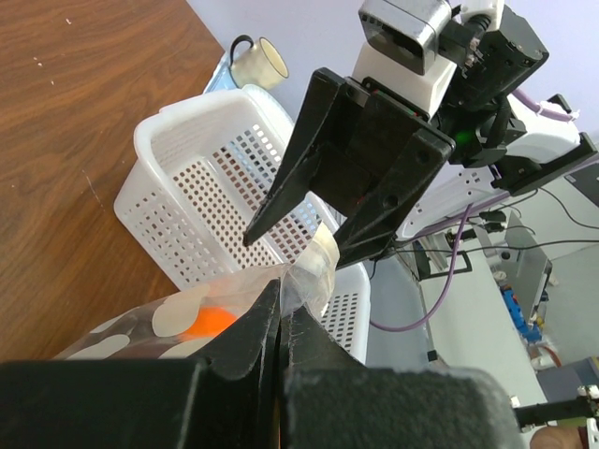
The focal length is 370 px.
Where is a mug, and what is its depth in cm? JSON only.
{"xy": [260, 65], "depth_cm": 68.9}
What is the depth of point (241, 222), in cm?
52.9
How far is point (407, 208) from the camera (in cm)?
24.1
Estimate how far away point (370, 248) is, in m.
0.27
